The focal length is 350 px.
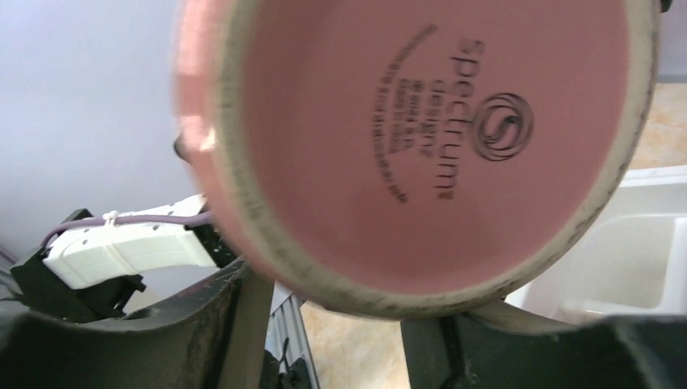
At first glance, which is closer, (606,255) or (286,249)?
(286,249)

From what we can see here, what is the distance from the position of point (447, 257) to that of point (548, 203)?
0.026 meters

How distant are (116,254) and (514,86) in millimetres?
394

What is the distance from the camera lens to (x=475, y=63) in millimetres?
67

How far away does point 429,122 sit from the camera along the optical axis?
2.66 inches

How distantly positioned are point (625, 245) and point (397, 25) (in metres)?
0.334

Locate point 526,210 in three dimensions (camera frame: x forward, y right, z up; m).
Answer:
(0.076, 0.040, -0.003)

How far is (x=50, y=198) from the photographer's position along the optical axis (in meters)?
0.618

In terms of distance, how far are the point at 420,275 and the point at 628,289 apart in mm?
292

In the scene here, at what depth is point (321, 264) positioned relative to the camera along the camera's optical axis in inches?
2.54

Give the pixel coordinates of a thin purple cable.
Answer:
(154, 220)

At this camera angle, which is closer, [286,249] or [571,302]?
[286,249]

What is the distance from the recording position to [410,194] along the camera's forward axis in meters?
0.070

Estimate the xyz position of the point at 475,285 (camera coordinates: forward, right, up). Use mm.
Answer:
(76, 29, -19)

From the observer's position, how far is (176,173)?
2.316 ft

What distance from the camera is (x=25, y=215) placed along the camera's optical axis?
609 millimetres

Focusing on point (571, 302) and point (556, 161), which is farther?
point (571, 302)

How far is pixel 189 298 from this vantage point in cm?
8.4
